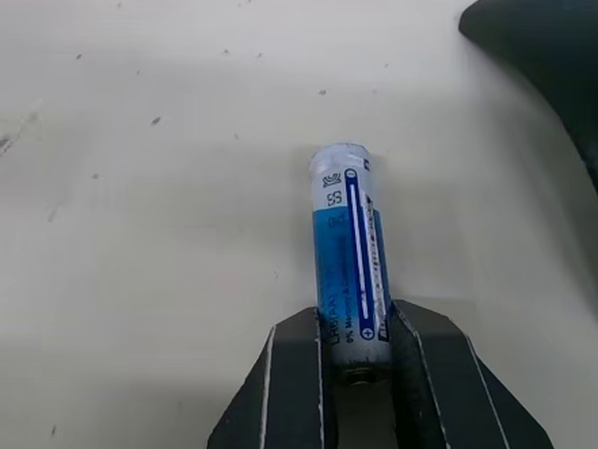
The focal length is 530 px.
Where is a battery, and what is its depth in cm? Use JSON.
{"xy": [349, 235], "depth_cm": 10.0}
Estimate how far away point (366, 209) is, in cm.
10.3
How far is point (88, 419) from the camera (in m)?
0.10
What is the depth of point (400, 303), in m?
0.09
